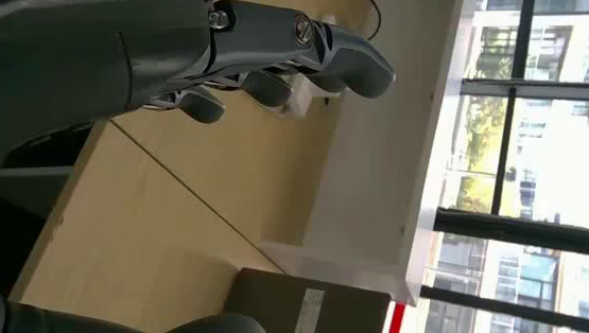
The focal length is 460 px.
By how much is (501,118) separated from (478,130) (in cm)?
17.5

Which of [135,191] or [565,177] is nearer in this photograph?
[135,191]

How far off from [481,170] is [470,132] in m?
0.31

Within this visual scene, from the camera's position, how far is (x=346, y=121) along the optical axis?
0.92 m

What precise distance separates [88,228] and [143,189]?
80mm

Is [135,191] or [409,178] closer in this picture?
[135,191]

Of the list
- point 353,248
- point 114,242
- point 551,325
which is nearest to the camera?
point 114,242

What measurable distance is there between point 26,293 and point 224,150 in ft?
1.02

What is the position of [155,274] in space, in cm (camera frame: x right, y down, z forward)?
(-15.7, 12.2, 50.1)

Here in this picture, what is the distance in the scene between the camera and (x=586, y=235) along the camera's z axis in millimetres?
2886

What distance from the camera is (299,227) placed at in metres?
0.81

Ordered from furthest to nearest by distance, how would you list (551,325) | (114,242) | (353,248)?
1. (551,325)
2. (353,248)
3. (114,242)

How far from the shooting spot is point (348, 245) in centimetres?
78.1

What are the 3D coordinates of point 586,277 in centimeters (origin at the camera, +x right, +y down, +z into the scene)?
(180.9, 69.2, 286.2)

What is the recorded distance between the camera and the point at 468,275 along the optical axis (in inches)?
122.77

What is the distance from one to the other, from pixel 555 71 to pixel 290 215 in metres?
3.14

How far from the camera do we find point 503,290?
118.40 inches

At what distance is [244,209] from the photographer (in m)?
0.66

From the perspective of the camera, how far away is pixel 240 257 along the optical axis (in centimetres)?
65.9

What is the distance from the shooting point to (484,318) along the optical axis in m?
2.98

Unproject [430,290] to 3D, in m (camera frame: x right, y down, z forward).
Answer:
(0.943, 0.865, 3.176)

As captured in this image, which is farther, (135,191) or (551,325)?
(551,325)

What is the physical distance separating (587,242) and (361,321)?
294.1cm
